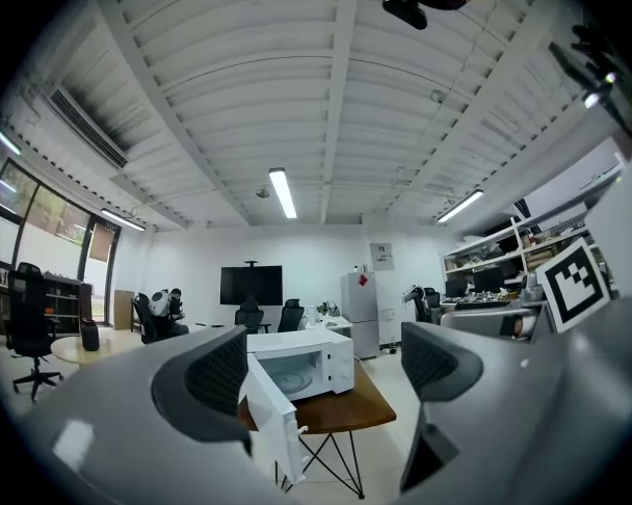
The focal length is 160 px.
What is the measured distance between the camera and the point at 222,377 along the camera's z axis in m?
0.055

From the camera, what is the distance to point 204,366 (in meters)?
0.046

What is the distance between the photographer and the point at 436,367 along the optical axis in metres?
0.047

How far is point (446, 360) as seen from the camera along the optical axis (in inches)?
1.66

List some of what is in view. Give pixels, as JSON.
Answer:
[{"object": "microwave", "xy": [307, 364]}]
